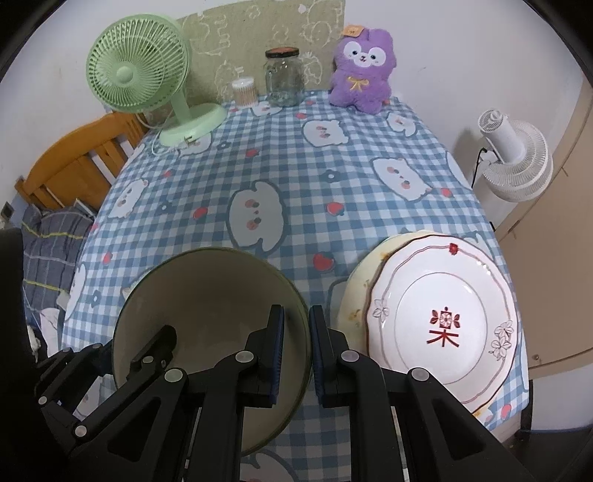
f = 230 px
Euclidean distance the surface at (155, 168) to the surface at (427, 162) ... 51.4 centimetres
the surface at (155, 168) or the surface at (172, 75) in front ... The surface at (172, 75)
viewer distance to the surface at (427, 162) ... 33.4 centimetres
